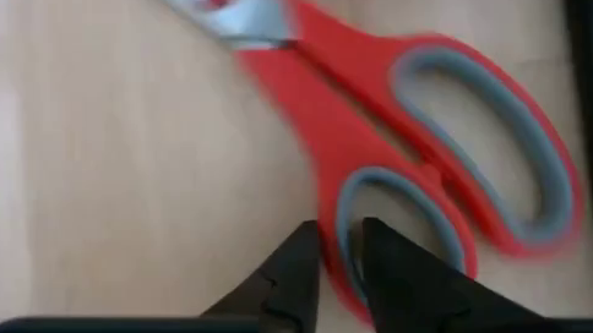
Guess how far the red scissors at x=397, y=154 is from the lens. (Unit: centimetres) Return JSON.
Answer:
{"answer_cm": 9.4}
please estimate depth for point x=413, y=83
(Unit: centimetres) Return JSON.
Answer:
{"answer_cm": 9.5}
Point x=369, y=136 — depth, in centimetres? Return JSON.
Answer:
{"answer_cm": 9.4}
